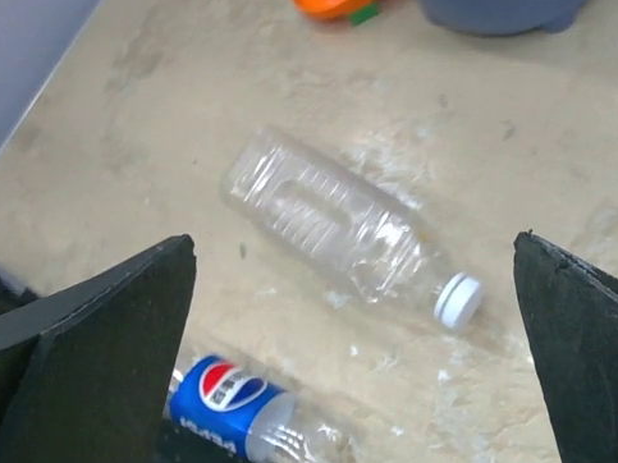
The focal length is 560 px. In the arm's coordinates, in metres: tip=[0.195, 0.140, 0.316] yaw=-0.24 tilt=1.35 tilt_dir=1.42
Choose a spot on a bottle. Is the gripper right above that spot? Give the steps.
Bottle: at (343, 224)
Going straight down, the gripper lands at: (509, 411)
Error right in the image ≈ -0.094 m
Error up in the image ≈ 0.127 m
Image right, in the arm's axes = (cos(yaw), sin(yaw)) = (cos(-0.24), sin(-0.24)) = (0.971, -0.238)
Image up, in the arm's axes = (-sin(yaw), cos(yaw)) = (0.238, 0.971)
Move = error right × image right + error up × image up = -0.094 × (0.971, -0.238) + 0.127 × (0.238, 0.971) = (-0.061, 0.146) m
Goal = tip + move = (0.195, 0.140) + (-0.061, 0.146) = (0.134, 0.286) m
Length of the move = √((-0.061)² + 0.146²) = 0.158 m
Lined up (within 0.02 m)? 0.158 ≥ 0.02, so no
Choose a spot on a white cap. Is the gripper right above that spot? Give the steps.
White cap: at (463, 292)
Going straight down, the gripper lands at: (509, 411)
Error right in the image ≈ -0.013 m
Error up in the image ≈ 0.072 m
Image right, in the arm's axes = (cos(yaw), sin(yaw)) = (cos(-0.24), sin(-0.24)) = (0.971, -0.238)
Image up, in the arm's axes = (-sin(yaw), cos(yaw)) = (0.238, 0.971)
Move = error right × image right + error up × image up = -0.013 × (0.971, -0.238) + 0.072 × (0.238, 0.971) = (0.005, 0.073) m
Goal = tip + move = (0.195, 0.140) + (0.005, 0.073) = (0.200, 0.213) m
Length of the move = √(0.005² + 0.073²) = 0.073 m
Lined up (within 0.02 m)? 0.073 ≥ 0.02, so no
